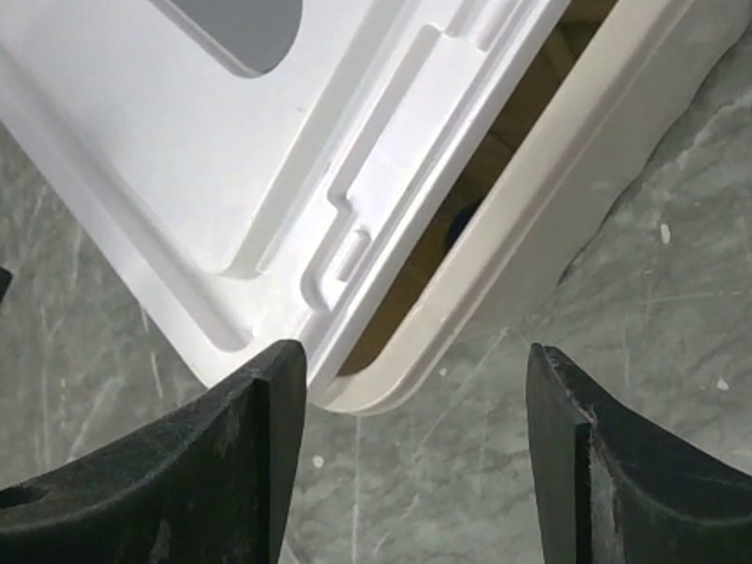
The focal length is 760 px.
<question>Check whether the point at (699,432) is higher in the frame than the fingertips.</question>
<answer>No.</answer>
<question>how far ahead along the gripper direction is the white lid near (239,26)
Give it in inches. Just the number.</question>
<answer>5.0</answer>
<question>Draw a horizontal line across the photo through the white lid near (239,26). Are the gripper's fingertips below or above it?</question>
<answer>Below.</answer>
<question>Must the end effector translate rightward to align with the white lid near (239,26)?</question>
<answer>No.</answer>
